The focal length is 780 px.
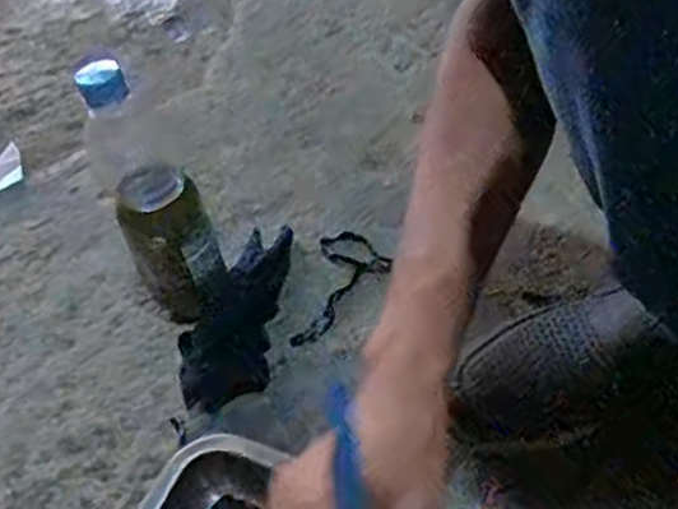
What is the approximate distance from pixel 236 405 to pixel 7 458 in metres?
0.185

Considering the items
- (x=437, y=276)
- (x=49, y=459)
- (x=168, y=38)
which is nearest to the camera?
(x=437, y=276)

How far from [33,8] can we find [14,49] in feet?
0.320

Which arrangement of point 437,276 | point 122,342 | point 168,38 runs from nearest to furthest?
point 437,276
point 122,342
point 168,38

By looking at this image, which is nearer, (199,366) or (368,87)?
(199,366)

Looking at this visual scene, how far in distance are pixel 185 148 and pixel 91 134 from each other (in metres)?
0.130

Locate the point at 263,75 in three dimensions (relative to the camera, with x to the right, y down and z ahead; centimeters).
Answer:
(-9.2, -21.7, 94.8)

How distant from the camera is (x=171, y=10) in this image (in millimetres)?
1083

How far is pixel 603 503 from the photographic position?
1.748 ft

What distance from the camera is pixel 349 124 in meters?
0.864

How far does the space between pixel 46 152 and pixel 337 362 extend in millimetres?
464

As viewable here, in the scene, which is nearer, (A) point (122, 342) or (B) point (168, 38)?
(A) point (122, 342)

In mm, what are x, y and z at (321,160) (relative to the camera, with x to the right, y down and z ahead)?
(-18, -101, 835)

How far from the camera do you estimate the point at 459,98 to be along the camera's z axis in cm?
47.3

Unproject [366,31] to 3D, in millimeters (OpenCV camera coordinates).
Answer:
(34, -277, 968)

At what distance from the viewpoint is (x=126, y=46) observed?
102.8cm

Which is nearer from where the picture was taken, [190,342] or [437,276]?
[437,276]

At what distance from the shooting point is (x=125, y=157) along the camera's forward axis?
864 mm

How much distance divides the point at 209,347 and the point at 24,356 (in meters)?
0.170

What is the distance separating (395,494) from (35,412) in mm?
393

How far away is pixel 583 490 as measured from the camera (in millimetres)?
541

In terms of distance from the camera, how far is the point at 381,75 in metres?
0.911

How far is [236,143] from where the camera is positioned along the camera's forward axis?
0.861 meters
